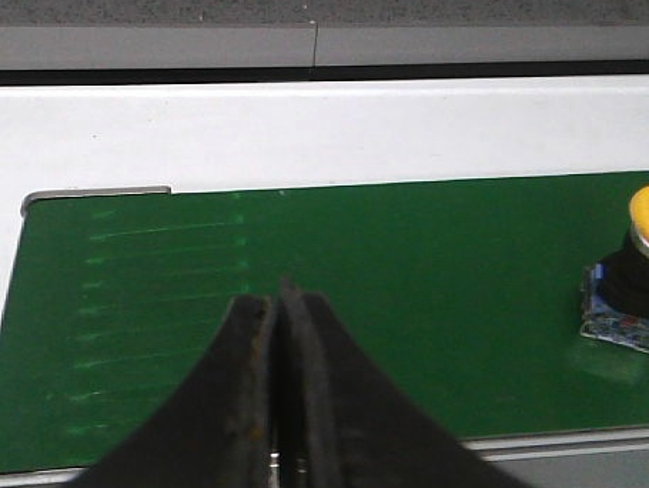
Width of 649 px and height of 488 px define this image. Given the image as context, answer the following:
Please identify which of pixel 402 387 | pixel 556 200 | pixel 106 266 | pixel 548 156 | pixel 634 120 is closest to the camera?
pixel 402 387

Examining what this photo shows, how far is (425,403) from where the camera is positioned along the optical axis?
0.314 meters

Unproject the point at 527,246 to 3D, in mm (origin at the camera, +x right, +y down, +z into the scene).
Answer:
(105, 0, 377)

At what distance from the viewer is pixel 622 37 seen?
1.881 feet

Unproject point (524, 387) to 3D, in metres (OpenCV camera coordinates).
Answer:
(0.087, 0.062, 0.323)

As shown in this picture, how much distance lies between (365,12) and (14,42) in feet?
0.875

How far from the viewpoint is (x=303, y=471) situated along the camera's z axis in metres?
0.096

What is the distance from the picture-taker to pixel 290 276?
1.151 ft

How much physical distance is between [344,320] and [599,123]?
0.324m

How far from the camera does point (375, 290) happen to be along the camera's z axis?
0.350 metres

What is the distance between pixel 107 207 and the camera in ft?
1.204

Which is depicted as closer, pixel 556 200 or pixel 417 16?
pixel 556 200

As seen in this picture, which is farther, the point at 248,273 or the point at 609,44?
the point at 609,44

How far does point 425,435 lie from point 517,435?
0.249 m

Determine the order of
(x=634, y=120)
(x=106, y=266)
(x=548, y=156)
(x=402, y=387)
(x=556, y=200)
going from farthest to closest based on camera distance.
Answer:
(x=634, y=120), (x=548, y=156), (x=556, y=200), (x=106, y=266), (x=402, y=387)

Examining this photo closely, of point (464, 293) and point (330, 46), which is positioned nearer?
point (464, 293)

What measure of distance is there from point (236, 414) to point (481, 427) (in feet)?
0.813

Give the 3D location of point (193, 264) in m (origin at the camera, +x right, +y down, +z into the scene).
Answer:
(-0.066, 0.010, 0.350)

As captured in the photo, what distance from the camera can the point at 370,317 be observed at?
339 millimetres

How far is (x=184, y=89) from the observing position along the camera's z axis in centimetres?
54.4

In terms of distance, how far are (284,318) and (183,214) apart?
26.4 cm

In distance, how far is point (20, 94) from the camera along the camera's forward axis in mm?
524

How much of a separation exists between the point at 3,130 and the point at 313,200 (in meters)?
0.262
